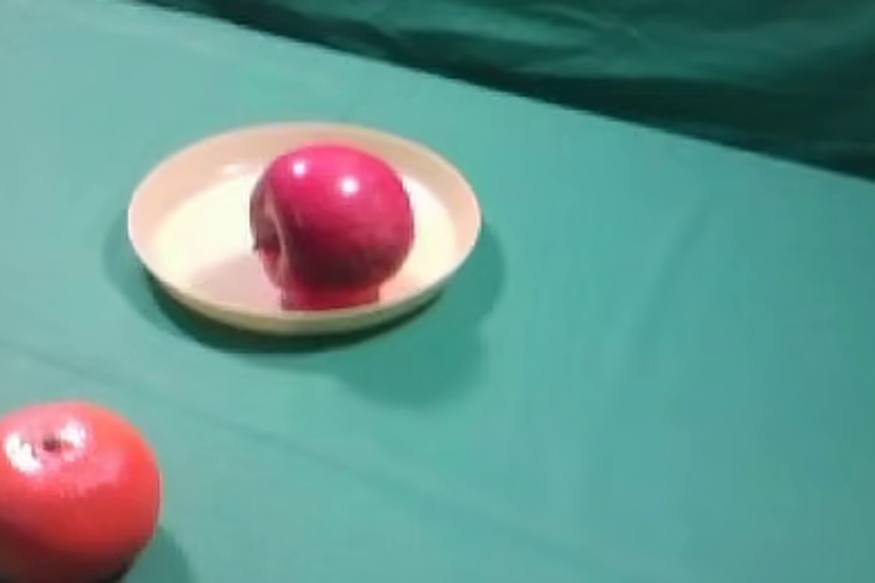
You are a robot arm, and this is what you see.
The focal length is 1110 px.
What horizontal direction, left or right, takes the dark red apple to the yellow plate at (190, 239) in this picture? left
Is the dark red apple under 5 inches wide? yes
